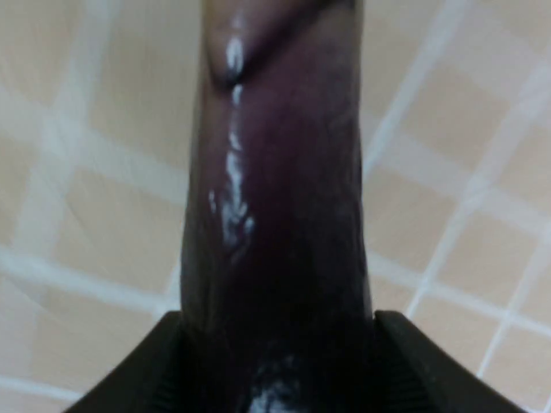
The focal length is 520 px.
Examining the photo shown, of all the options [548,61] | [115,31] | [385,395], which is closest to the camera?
[385,395]

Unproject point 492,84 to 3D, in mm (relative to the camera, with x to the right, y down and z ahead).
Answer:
(95, -54, 234)

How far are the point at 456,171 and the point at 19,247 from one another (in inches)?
7.56

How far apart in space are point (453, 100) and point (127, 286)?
0.161 metres

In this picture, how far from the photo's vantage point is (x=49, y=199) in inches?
7.78

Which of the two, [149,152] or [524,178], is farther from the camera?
[524,178]

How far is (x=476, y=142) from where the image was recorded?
0.244 meters

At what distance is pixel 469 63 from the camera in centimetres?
22.6

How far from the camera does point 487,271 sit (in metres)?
0.265

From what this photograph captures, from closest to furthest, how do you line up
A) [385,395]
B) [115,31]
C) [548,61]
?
1. [385,395]
2. [115,31]
3. [548,61]

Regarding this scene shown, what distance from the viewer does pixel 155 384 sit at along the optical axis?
85 millimetres

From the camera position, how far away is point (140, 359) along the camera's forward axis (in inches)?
3.61

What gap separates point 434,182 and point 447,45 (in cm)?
6.2

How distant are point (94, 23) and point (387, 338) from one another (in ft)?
0.492

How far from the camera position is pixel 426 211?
0.251 m

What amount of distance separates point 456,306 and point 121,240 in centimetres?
16.7

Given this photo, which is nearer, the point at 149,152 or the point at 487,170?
the point at 149,152

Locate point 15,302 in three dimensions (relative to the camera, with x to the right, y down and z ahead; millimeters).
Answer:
(-102, 38, 204)

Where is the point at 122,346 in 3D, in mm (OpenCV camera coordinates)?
(-64, 59, 216)

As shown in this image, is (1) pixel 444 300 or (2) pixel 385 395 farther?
(1) pixel 444 300

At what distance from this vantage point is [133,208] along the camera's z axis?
20.6 centimetres

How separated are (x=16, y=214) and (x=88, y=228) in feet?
0.087

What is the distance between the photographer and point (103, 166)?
199 millimetres
